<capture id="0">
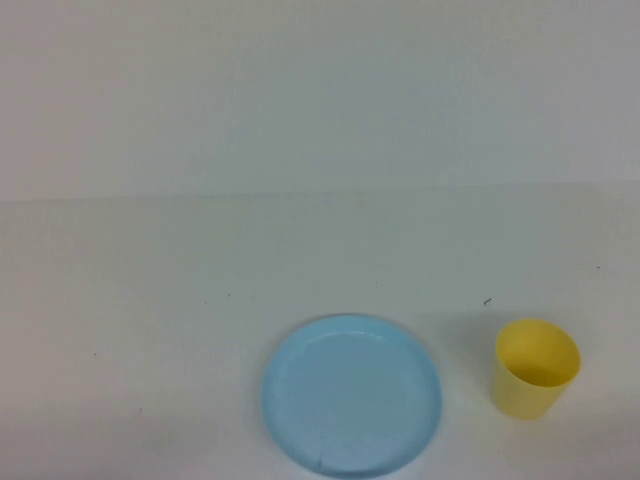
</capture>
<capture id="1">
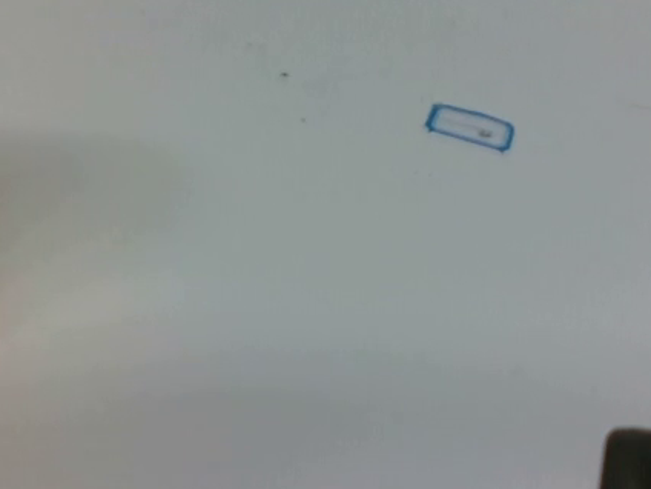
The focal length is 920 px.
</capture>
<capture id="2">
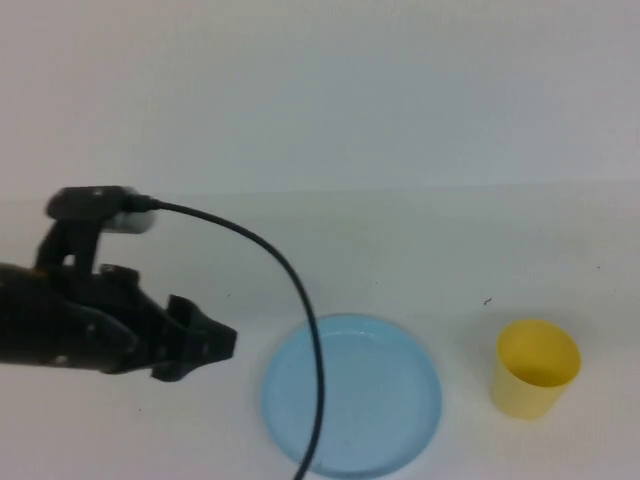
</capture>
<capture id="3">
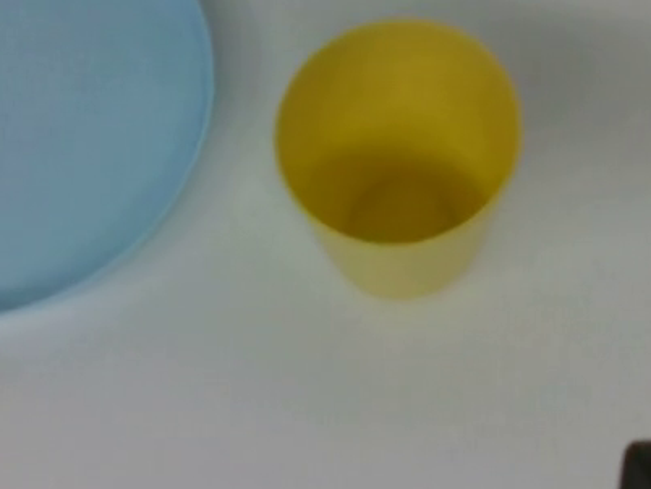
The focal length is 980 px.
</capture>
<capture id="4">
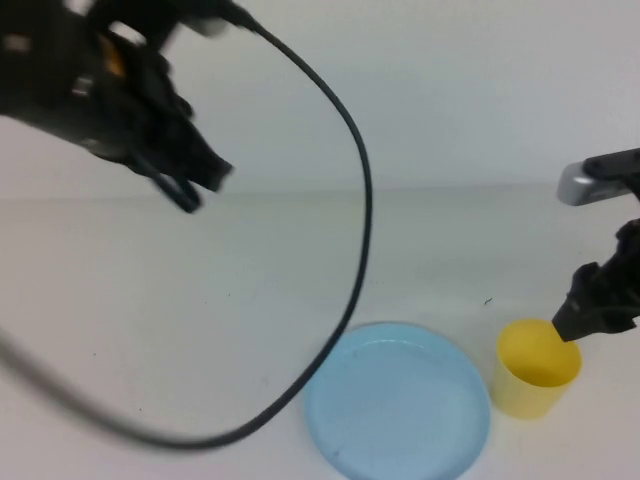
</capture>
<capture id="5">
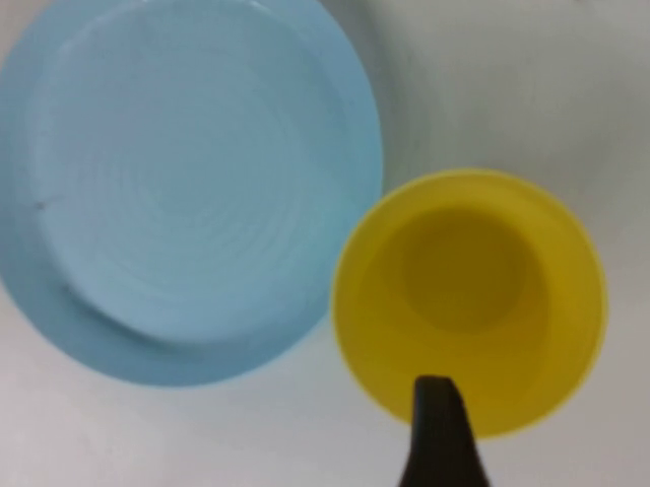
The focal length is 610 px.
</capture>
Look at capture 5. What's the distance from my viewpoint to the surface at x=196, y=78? 29.5 centimetres
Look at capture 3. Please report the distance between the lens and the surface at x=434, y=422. 36.8 centimetres
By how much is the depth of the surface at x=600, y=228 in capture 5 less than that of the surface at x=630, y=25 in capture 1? 24.9 centimetres
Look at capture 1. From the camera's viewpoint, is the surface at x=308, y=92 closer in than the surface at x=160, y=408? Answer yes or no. no
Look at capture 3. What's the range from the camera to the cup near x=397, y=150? 38.6 centimetres
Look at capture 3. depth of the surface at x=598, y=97 40.4 centimetres
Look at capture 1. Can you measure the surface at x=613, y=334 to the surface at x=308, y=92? 17.4 centimetres
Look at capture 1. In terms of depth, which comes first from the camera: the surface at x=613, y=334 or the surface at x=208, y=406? the surface at x=208, y=406
